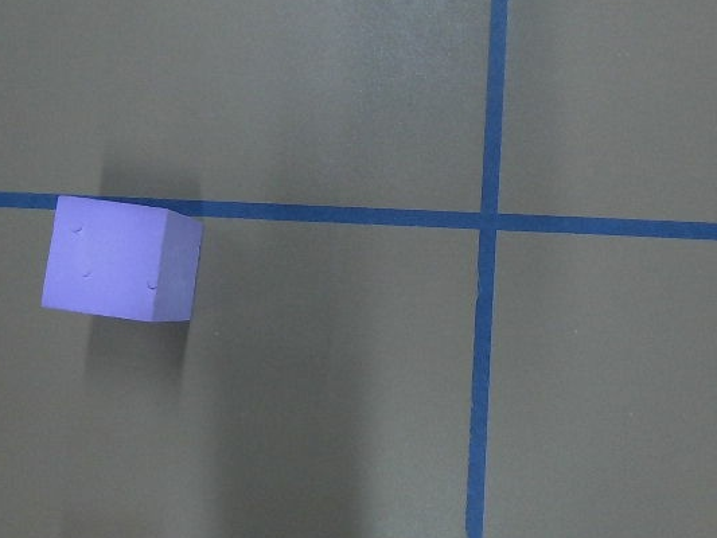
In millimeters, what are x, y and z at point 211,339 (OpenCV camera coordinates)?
(-90, 43, 380)

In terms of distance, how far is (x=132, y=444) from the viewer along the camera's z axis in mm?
378

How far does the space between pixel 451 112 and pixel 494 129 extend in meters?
0.028

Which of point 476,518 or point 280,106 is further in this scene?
point 280,106

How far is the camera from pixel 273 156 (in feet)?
1.268

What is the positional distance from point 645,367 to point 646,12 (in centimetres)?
21.4

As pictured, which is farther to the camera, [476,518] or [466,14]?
[466,14]

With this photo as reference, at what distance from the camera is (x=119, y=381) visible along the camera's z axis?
0.381m

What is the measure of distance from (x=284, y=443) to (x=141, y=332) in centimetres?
11.1

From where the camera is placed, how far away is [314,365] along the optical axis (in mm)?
376

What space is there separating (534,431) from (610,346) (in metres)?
0.067

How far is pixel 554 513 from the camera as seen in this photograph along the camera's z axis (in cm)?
36.2

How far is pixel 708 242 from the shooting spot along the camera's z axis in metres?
0.369

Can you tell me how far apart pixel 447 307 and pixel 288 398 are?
0.362 feet

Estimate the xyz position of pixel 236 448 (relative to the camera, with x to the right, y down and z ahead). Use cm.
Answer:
(-7.4, 10.8, 37.4)

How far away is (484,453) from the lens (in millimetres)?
367

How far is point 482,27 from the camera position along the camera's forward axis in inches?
15.20

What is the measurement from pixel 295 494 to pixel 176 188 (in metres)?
0.200

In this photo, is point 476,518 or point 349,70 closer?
point 476,518

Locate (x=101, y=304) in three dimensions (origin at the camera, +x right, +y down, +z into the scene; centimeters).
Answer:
(-13.5, 1.9, 32.5)

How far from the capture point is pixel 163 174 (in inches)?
15.34
